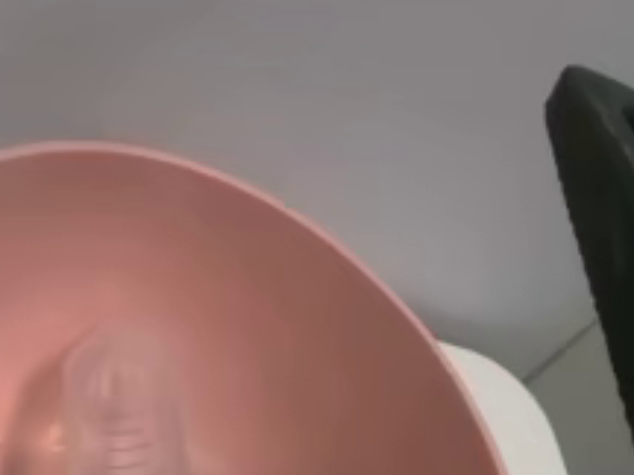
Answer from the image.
Of the point at (165, 133) and the point at (201, 291), the one in front from the camera's view is the point at (201, 291).
The estimated depth of the point at (30, 321) from the camera is 0.23 metres.
The distance from the camera to the point at (391, 101) is 0.29 metres.
Depth-wise, of the point at (391, 68) and the point at (110, 189), the nearer is the point at (110, 189).
The vector from the point at (30, 321) to the point at (168, 423) has a length of 0.04 metres.
